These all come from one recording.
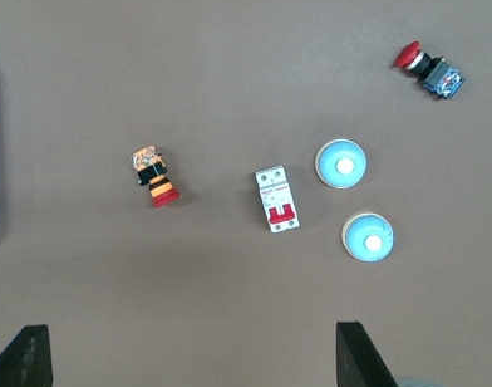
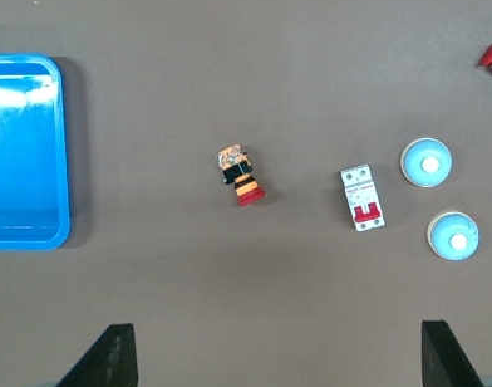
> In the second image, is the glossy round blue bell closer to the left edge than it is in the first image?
no
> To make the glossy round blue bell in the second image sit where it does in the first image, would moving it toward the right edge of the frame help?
no
